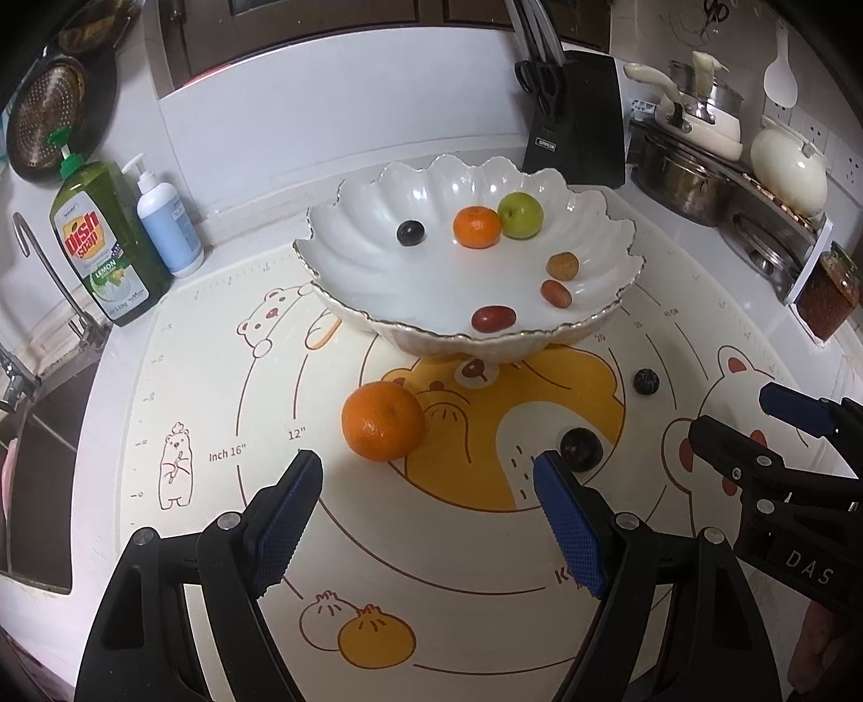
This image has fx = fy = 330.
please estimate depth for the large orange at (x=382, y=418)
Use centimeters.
17.4 centimeters.
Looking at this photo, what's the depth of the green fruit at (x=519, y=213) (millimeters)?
288 millimeters.
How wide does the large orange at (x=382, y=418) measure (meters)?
0.046 meters.
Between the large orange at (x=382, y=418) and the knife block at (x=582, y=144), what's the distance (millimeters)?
452 millimeters.
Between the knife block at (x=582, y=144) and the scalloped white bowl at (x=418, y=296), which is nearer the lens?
The scalloped white bowl.
